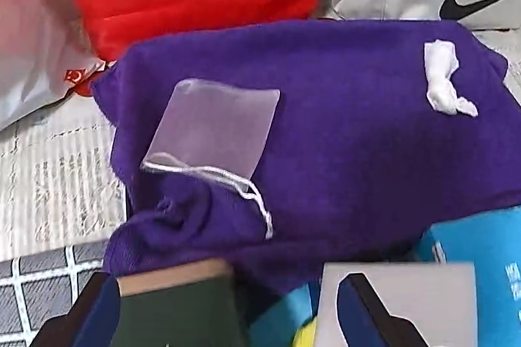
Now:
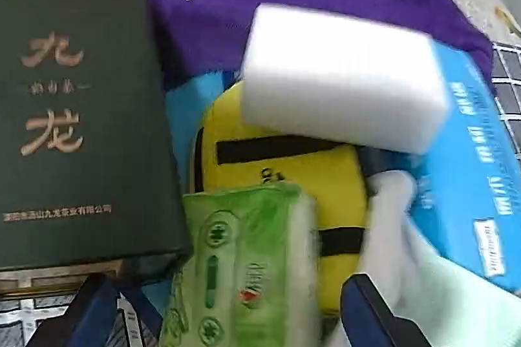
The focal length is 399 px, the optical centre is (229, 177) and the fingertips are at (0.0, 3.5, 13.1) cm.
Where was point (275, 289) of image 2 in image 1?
out of view
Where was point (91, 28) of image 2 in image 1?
[193, 332]
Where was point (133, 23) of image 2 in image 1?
[224, 315]
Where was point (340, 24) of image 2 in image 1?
[392, 274]
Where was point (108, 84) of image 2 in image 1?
out of view
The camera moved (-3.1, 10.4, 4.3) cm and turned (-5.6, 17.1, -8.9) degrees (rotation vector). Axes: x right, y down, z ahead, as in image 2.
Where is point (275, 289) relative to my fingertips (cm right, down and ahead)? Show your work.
Same point in image 1: out of view, so can't triangulate
Depth by eye ≈ 12.2 cm
Right of the camera = (x − centre x) × depth ÷ focal length = (275 − 229) × 12.2 ÷ 399 = 1.4 cm
Down from the camera = (y − centre y) × depth ÷ focal length = (289 − 177) × 12.2 ÷ 399 = 3.4 cm
Offset = (right, down, depth) − fingertips = (1.4, 3.4, 12.2) − (0.0, 3.5, 13.1) = (1.4, -0.1, -0.9) cm
Between the fingers? yes
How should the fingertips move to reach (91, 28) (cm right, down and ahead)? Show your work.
Same point in image 1: (193, 332)
Lens distortion: too large to triangulate
Depth by eye ≈ 13.1 cm
Right of the camera ≈ -5.0 cm
Down from the camera ≈ -5.4 cm
Offset = (right, down, depth) − fingertips = (-5.0, -5.4, 13.1) − (0.0, 3.5, 13.1) = (-5.0, -8.9, 0.0) cm
Between the fingers? no
